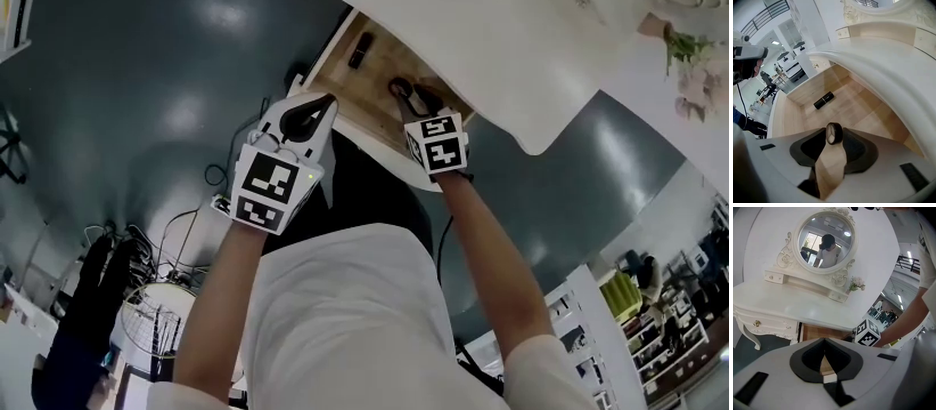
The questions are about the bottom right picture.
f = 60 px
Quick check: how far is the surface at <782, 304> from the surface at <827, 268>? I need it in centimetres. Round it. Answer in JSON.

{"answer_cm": 46}

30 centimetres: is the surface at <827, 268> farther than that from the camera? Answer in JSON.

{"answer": true}

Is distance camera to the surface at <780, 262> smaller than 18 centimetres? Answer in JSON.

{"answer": false}

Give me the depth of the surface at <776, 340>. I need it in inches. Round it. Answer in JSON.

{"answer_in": 9}

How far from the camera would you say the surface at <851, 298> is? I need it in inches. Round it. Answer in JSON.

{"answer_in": 29}

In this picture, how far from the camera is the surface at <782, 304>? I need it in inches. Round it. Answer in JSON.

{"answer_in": 8}

